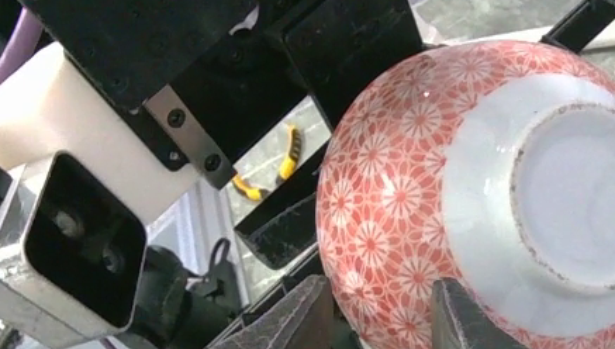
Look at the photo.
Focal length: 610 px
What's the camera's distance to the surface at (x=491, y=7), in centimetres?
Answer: 67.4
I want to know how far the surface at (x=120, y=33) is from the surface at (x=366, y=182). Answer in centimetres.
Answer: 7.0
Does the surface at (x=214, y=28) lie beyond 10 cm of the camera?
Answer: yes
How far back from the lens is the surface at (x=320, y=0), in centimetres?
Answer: 19.2
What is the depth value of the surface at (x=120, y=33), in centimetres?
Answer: 16.0
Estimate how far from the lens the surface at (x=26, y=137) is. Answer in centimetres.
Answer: 17.0
